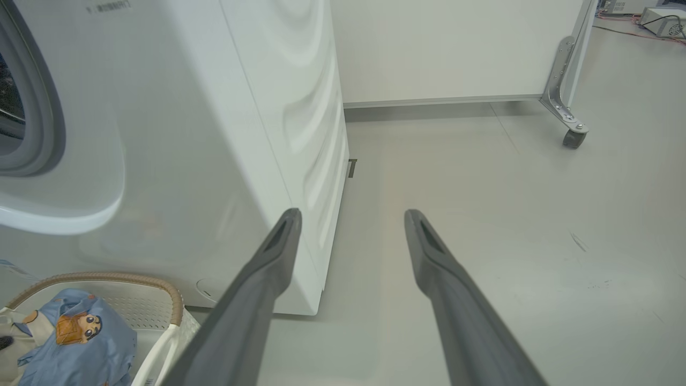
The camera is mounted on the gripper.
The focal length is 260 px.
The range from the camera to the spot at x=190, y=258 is three hundred two millimetres.
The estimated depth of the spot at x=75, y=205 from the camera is two hundred eighty-one millimetres.
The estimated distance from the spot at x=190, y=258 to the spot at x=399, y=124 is seven hundred five millimetres.
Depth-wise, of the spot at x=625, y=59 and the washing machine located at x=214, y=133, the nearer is the washing machine located at x=214, y=133.
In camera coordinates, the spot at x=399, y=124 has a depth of eight hundred thirty-six millimetres.
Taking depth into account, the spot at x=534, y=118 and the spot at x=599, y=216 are three hundred ninety-five millimetres apart.
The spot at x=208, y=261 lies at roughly three hundred three millimetres from the camera.
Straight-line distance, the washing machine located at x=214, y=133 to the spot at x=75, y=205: two hundred thirty-six millimetres.
